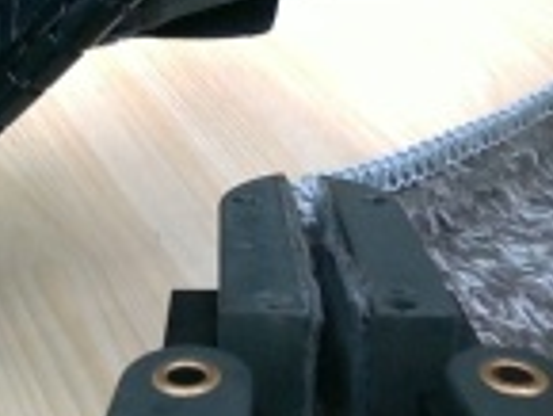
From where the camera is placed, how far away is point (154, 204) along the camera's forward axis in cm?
27.4

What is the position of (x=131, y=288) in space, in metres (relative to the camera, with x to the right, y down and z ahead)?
(-0.044, 0.024, 0.250)

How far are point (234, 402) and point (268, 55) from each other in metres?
0.272

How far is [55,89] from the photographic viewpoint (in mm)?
310

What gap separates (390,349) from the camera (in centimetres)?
7.8

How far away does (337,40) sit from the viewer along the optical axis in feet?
1.105

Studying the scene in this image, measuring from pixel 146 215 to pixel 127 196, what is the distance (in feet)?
0.035

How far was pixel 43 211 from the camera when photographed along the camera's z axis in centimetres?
26.9

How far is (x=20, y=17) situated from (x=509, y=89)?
0.689 ft

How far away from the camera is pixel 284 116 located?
0.305 metres

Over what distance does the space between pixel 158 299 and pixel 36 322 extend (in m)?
0.036

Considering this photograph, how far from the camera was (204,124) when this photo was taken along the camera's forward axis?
11.85 inches

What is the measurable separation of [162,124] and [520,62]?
0.143 m

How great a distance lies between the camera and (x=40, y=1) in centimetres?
16.1

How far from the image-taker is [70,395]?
0.225m

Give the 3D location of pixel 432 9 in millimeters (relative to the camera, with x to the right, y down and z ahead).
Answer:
(66, -84, 354)

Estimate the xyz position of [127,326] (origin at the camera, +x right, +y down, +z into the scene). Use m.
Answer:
(-0.044, 0.034, 0.241)

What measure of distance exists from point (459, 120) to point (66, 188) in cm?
14.3
